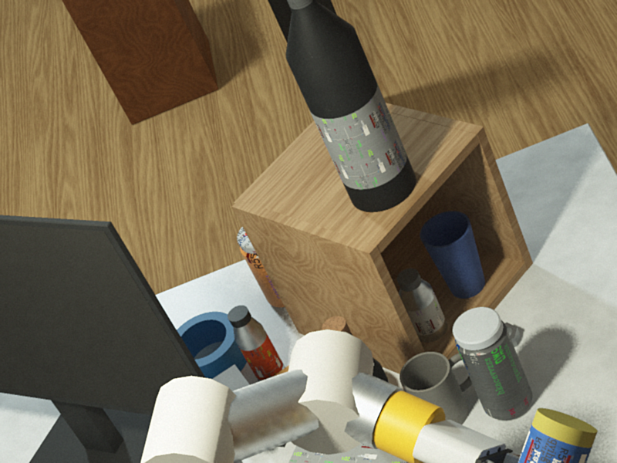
> How much distance separates the camera from the mug located at <436, 383>?
a. 1.89 metres
b. 3.39 metres
a
> Can you tell if pixel <7, 271> is more than 3.7 metres away from the camera?
a. No
b. Yes
a
> what depth is the bottle located at <254, 343> at
a. 2.87 metres
b. 1.98 metres
b
> Tell me the distance from the viewpoint to the cup located at <454, 252>.
a. 4.01 metres
b. 1.94 metres
c. 8.32 metres
d. 0.94 metres
b
> Tell me the distance from the viewpoint to pixel <87, 457>.
a. 3.42 metres
b. 2.05 metres
b
> Estimate how far from the lens the jar located at <492, 363> is.
a. 1.77 metres
b. 0.32 metres
c. 0.56 metres
d. 1.00 metres
a
